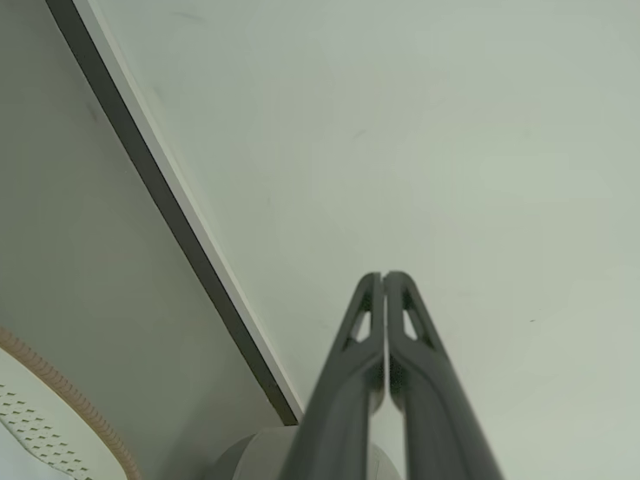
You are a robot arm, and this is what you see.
What's the distance to pixel [606, 119] from the camera position?
Approx. 0.502 m
Where along the depth axis is pixel [153, 80], counting from the camera?
Approx. 0.617 m
the depth at pixel [127, 65]?
Approx. 0.609 m
Compute the depth of pixel [361, 160] in camera coordinates.
Approx. 0.616 m
